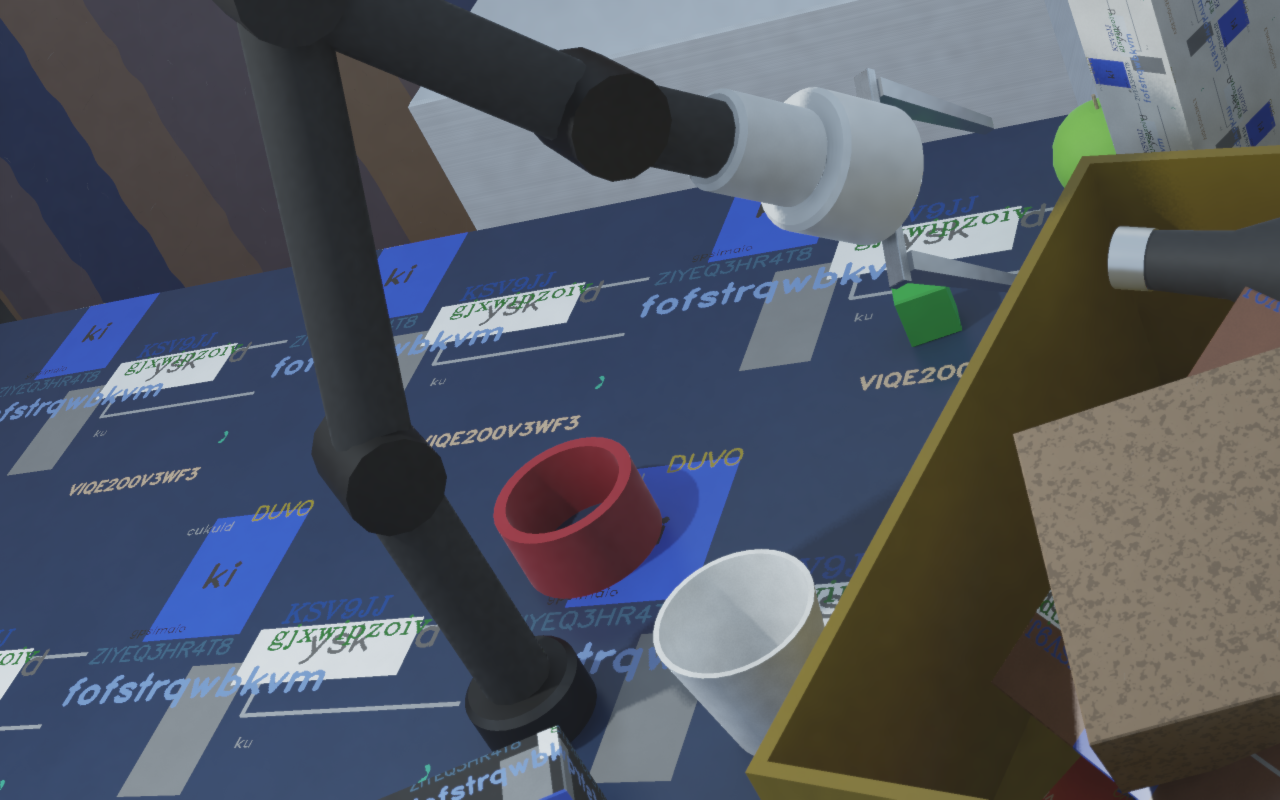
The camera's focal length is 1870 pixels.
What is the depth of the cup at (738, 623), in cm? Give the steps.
Actual size ≈ 8.9 cm
Opposite edges: (698, 699), (778, 551)
Size in pixels = √((778 − 698)² + (699 − 551)²) = 168 px
Depth = focal length × actual size / size in pixels = 1870 × 8.9 / 168 = 99.1 cm
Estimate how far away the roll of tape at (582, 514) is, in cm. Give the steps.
Actual size ≈ 8.9 cm
Opposite edges: (514, 556), (642, 479)
Size in pixels = √((642 − 514)² + (556 − 479)²) = 149 px
Depth = focal length × actual size / size in pixels = 1870 × 8.9 / 149 = 111.7 cm
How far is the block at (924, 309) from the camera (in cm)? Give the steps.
Actual size ≈ 3.4 cm
Opposite edges: (900, 318), (953, 300)
Size in pixels = √((953 − 900)² + (318 − 300)²) = 56 px
Depth = focal length × actual size / size in pixels = 1870 × 3.4 / 56 = 113.5 cm
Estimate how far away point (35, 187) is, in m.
3.13
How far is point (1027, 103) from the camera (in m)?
2.12
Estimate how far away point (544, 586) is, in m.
1.13
